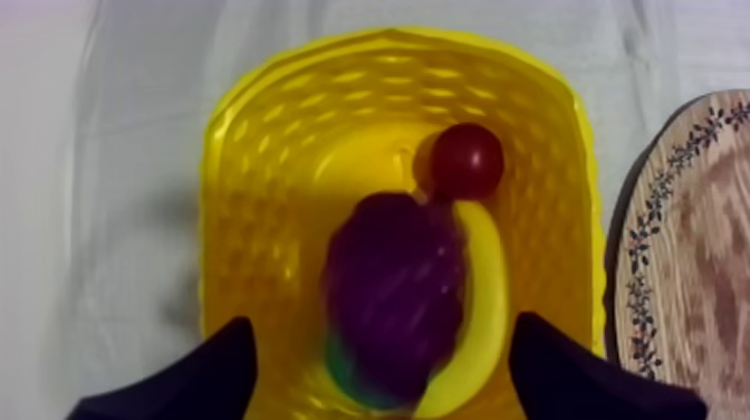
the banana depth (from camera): 256 millimetres.
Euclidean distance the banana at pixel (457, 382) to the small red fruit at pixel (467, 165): 137 millimetres.
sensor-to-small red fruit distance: 262 millimetres.
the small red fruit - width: 46 millimetres.
